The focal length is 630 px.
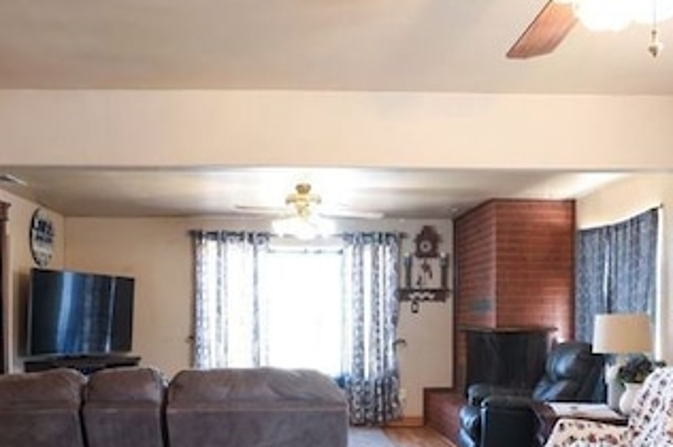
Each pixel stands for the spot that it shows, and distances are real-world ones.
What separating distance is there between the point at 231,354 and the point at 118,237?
68.2 inches

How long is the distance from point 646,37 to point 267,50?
1422mm

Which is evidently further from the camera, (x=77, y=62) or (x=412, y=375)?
(x=412, y=375)

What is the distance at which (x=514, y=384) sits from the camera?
548 centimetres

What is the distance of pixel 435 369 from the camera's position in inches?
266

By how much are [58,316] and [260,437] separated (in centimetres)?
345

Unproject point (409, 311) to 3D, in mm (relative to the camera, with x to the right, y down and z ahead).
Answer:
(795, 979, 6795)

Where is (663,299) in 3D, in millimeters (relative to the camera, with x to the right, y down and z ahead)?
(2278, 541, 4377)

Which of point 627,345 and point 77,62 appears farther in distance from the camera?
point 627,345

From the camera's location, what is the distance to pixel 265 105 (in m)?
3.06

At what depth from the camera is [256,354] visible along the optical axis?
6.60 meters

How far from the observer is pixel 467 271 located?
6514 mm

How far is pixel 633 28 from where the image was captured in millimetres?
2367

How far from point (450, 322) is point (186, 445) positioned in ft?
15.1

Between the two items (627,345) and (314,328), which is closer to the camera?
(627,345)

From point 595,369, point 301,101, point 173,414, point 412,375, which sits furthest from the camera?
point 412,375

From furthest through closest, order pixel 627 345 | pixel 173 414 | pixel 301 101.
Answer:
pixel 627 345 → pixel 301 101 → pixel 173 414

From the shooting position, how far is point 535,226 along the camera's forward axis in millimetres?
5860

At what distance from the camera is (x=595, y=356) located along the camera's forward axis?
4733 mm

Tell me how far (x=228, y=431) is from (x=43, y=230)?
4.23 meters

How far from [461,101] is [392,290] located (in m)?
3.87

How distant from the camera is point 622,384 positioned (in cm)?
404

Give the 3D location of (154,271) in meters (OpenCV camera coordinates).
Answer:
(-1.95, 0.54, 6.78)
